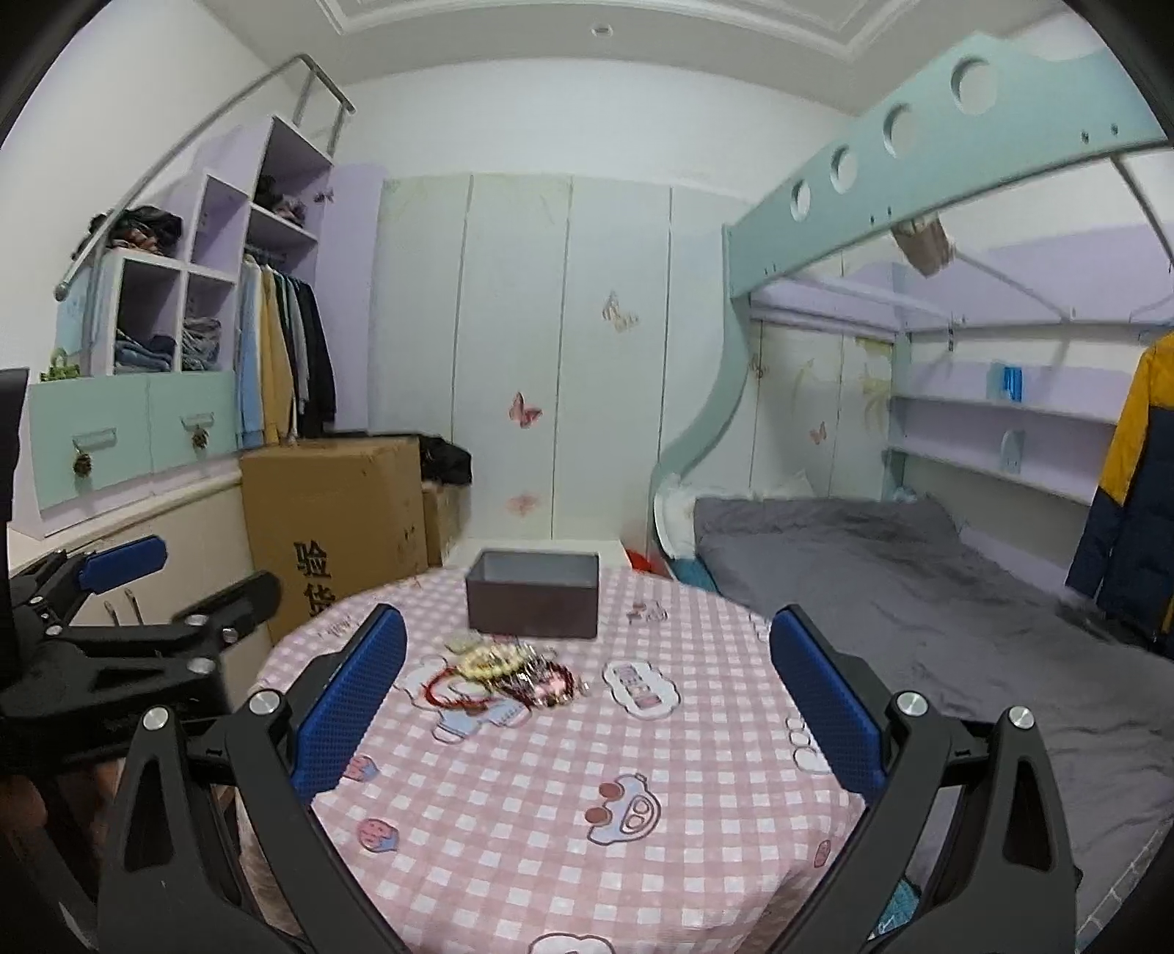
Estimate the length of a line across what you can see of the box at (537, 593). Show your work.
Physical size ≈ 14.0 cm
Edges: (465, 592), (599, 595)
Apparent size = √((599 − 465)² + (595 − 592)²) = 134 px
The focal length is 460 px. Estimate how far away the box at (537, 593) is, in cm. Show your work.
Distance = focal length × physical size / apparent size = 460 × 14.0 / 134 = 48.1 cm
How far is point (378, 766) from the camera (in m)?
0.258
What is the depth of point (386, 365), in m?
1.589
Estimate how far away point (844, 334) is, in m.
1.651
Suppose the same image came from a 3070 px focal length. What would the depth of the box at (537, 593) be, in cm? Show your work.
Distance = focal length × physical size / apparent size = 3070 × 14.0 / 134 = 320.7 cm
